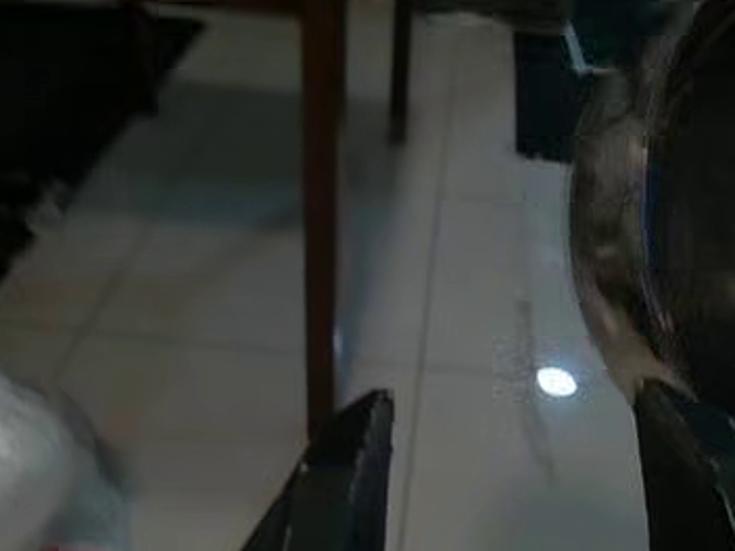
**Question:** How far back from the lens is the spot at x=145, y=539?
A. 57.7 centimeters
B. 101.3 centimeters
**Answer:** B

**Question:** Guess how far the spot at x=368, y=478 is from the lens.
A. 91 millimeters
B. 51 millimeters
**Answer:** A

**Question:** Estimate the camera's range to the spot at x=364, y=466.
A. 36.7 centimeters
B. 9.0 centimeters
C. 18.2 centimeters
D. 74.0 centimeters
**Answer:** B

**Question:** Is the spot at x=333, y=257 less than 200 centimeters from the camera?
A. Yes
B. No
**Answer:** A

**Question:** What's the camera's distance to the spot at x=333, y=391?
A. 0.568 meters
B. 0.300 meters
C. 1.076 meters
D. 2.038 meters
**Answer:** C

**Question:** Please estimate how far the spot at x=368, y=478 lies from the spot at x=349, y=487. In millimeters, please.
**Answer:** 7 millimeters

